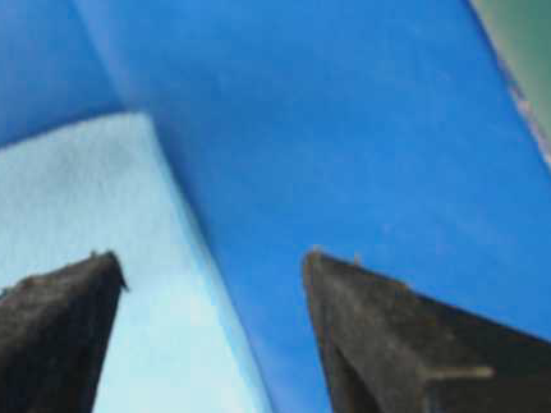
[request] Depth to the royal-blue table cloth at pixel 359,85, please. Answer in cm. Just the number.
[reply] 31.6
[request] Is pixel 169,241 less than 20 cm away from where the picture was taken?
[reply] Nope.
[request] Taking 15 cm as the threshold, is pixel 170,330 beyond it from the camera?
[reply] Yep.
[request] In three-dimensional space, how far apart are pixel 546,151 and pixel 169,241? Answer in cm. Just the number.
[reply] 14.7
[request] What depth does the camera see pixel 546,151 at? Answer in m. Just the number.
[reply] 0.322
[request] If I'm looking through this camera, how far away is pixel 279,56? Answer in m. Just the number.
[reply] 0.313
